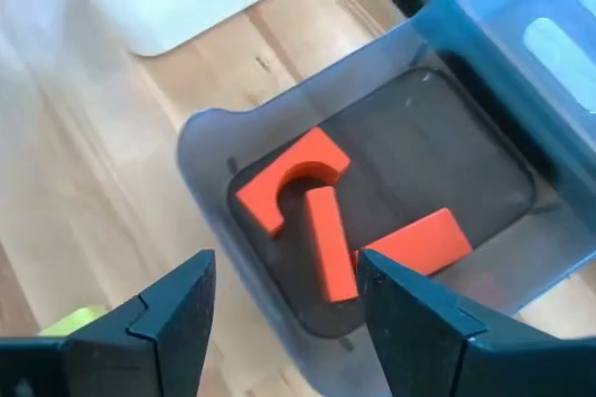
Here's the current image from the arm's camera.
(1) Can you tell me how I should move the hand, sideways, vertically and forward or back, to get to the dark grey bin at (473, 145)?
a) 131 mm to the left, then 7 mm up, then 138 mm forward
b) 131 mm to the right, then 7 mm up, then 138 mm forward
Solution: b
